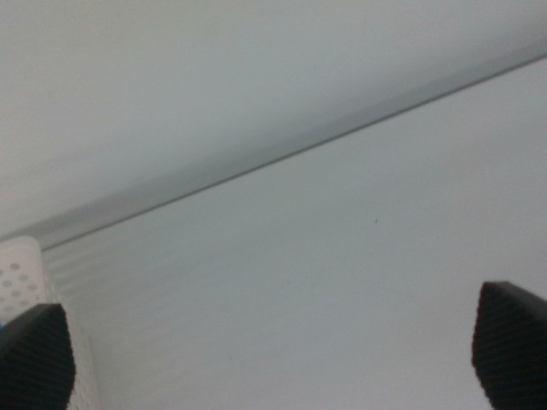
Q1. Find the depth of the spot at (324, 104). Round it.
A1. approximately 0.68 m

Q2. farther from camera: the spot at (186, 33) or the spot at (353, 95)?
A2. the spot at (353, 95)

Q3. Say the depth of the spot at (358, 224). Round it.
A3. approximately 0.59 m

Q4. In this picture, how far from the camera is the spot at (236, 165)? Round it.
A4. approximately 0.71 m

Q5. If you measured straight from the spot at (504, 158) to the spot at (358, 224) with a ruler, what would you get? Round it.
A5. approximately 0.19 m

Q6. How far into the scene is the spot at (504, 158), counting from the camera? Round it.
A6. approximately 0.62 m

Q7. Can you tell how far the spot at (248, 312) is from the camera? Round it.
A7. approximately 0.55 m

